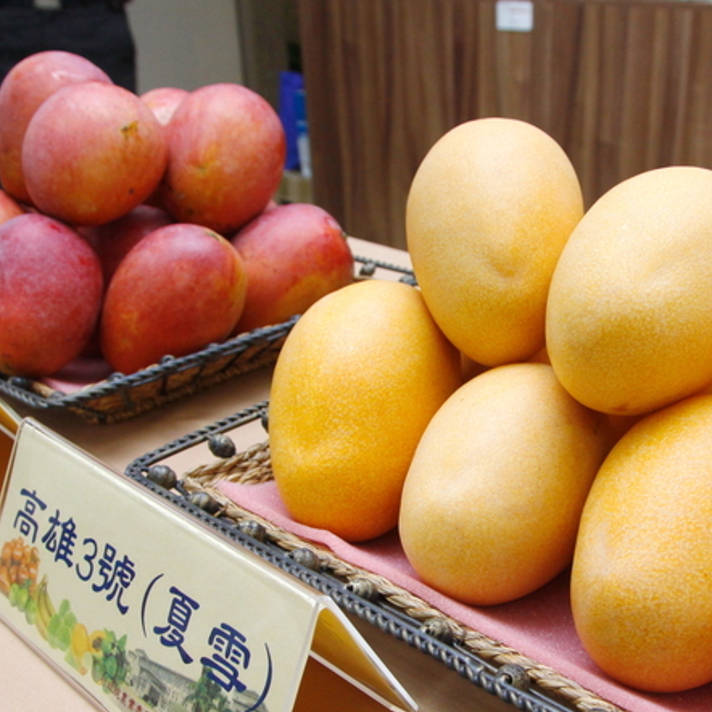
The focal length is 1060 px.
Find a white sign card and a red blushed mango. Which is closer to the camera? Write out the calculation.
White sign card: pixel (163, 620), depth: about 48.1 cm
Red blushed mango: pixel (34, 295), depth: about 70.8 cm
Compare the depths: 48.1 < 70.8
Closer to the camera: white sign card
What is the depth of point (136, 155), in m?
0.762
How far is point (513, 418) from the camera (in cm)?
51.3
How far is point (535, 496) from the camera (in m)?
0.502
